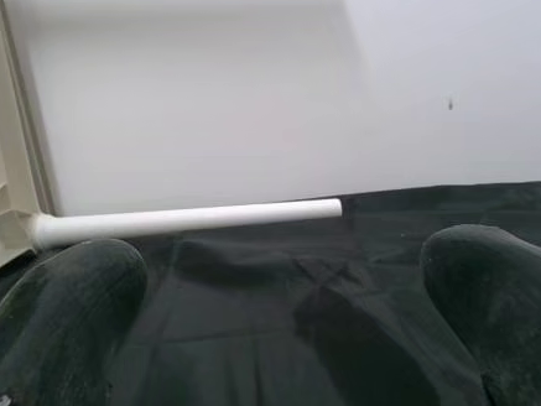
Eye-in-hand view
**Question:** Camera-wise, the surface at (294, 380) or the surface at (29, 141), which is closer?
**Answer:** The surface at (294, 380) is closest.

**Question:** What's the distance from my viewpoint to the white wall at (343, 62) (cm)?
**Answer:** 64.9 centimetres or so.

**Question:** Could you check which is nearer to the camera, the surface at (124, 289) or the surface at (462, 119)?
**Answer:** Pretty sure it's the surface at (124, 289).

